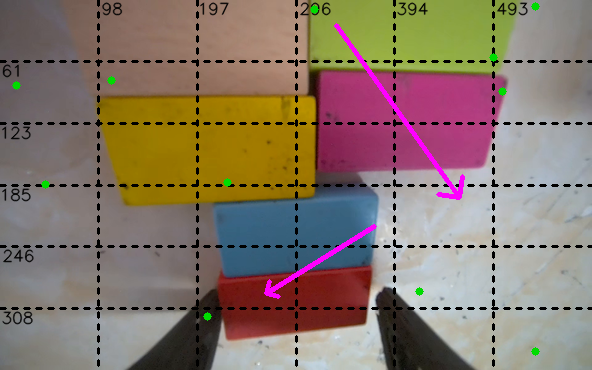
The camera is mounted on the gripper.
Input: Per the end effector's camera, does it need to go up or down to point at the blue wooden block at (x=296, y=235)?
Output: up
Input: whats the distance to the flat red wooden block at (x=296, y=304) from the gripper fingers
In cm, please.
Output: 1.2 cm
